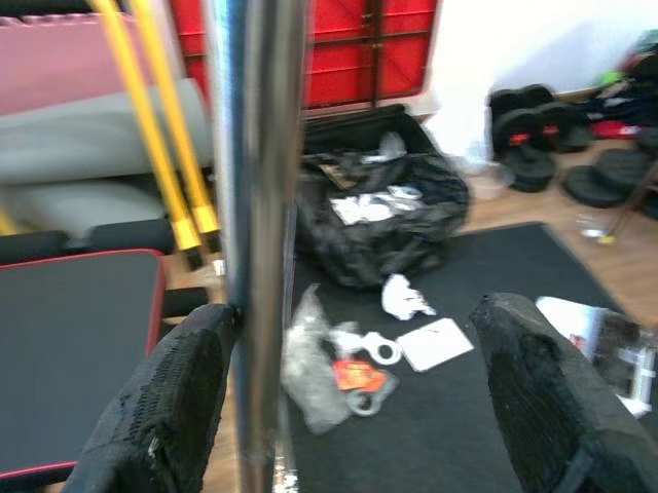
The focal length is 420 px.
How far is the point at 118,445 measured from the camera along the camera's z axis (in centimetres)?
5.8

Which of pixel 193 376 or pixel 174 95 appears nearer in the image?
pixel 193 376

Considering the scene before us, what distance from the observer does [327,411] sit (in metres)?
0.827

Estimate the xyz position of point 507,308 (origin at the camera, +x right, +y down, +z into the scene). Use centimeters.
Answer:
(3.6, 1.3, 8.7)

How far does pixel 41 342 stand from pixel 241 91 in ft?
1.754

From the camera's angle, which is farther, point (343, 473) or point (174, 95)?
point (174, 95)

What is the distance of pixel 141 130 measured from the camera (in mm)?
1033

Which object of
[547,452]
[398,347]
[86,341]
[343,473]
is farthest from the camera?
[398,347]

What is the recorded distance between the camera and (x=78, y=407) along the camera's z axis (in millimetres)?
429

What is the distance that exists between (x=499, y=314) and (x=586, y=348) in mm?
1015

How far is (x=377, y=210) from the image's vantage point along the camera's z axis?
42.69 inches

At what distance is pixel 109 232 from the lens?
0.569 m

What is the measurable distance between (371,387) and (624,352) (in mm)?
564

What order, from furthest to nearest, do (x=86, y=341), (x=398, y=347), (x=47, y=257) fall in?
(x=398, y=347) > (x=47, y=257) > (x=86, y=341)

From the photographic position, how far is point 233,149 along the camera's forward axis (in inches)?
3.34

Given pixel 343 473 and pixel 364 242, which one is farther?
pixel 364 242

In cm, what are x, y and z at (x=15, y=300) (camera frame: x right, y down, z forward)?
(-40.6, 6.9, 51.8)

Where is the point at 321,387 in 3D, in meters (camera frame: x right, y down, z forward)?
(-0.032, 0.292, 0.850)

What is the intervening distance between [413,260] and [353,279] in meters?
0.168

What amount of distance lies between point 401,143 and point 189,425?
1198 millimetres

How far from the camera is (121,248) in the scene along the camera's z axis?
56.4cm

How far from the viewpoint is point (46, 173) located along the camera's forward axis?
95.1 cm

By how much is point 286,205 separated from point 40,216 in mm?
1170
